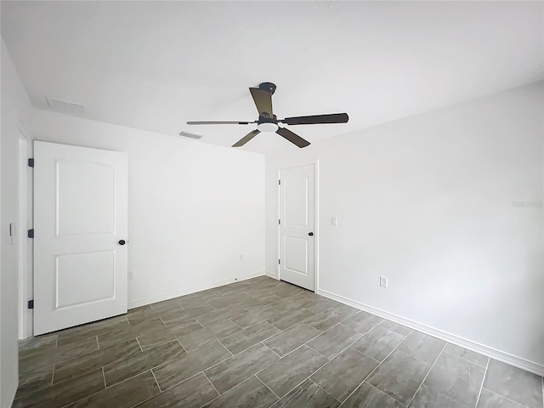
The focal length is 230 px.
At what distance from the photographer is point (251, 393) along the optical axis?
175 centimetres

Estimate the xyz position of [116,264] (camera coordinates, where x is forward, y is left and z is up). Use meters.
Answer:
(2.96, 1.97, -0.77)

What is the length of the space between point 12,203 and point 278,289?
3319mm

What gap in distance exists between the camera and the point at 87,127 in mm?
2885

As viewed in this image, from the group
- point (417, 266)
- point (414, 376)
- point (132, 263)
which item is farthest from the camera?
point (132, 263)

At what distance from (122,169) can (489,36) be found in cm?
367

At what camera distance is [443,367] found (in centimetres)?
205

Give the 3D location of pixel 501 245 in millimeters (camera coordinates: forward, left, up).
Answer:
(2156, -2116, -379)

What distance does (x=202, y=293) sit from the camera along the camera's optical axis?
146 inches

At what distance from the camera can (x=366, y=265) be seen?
10.3ft

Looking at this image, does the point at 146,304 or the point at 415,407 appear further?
the point at 146,304

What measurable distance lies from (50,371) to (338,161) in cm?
379

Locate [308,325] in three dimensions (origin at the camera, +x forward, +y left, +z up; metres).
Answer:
(2.76, -0.44, -1.43)

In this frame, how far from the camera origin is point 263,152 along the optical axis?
4.54 metres

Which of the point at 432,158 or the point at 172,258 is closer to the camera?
the point at 432,158

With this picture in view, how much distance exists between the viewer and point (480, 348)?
7.41 feet

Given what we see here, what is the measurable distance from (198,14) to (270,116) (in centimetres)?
86

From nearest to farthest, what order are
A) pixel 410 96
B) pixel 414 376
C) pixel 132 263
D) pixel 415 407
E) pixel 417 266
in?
pixel 415 407
pixel 414 376
pixel 410 96
pixel 417 266
pixel 132 263

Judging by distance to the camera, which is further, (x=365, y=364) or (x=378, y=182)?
(x=378, y=182)

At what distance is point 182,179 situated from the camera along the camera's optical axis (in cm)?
365

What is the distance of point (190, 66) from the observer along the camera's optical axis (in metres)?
1.81

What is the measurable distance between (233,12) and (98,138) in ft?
8.44

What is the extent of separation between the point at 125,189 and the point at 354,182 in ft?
10.1
